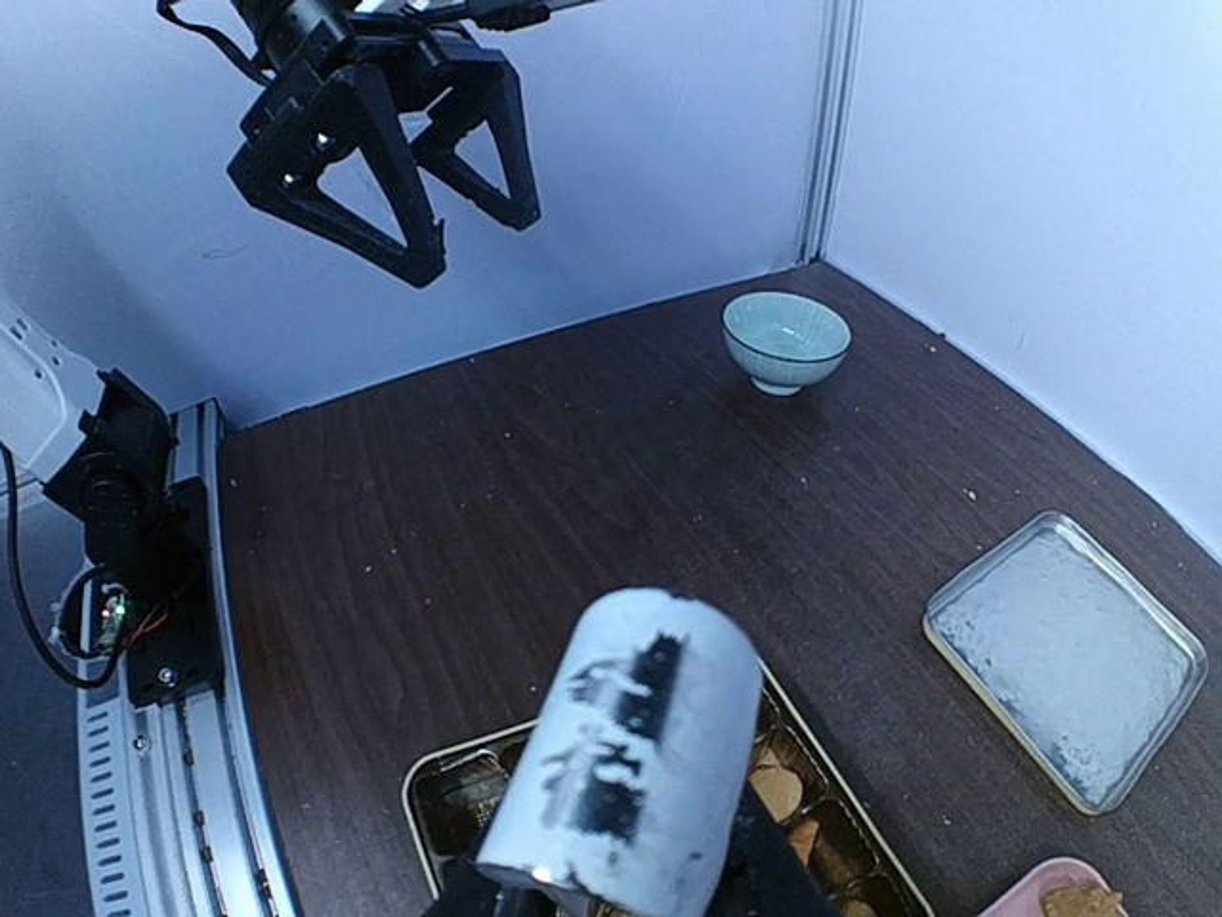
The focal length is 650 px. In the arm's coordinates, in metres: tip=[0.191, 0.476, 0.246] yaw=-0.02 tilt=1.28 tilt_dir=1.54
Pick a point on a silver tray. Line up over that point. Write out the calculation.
Silver tray: at (1079, 660)
Spot straight below the gripper: (631, 801)
Offset right in the image ≈ 0.307 m
Offset up in the image ≈ 0.137 m
Image right, in the arm's axes = (cos(yaw), sin(yaw)) = (cos(-0.02), sin(-0.02)) = (1.000, -0.020)
Image up, in the arm's axes = (-sin(yaw), cos(yaw)) = (0.020, 1.000)
Move = offset right × image right + offset up × image up = 0.307 × (1.000, -0.020) + 0.137 × (0.020, 1.000) = (0.310, 0.131) m
New position = tip + move = (0.191, 0.476) + (0.310, 0.131) = (0.501, 0.607) m
Length of the move = √(0.310² + 0.131²) = 0.337 m
Already lined up (within 0.02 m)? 0.337 ≥ 0.02, so no
